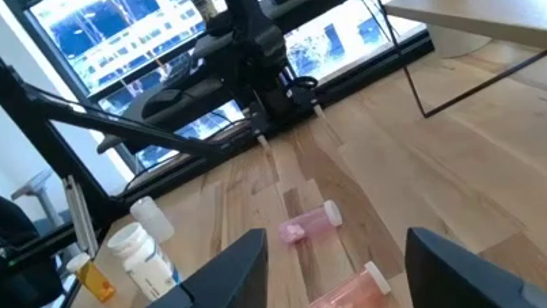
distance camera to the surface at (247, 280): 3.0 in
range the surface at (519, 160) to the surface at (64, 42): 101.9 in
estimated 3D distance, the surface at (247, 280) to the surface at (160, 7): 101.5 in
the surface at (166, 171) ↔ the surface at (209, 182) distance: 5.3 in
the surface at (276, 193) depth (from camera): 22.1 in
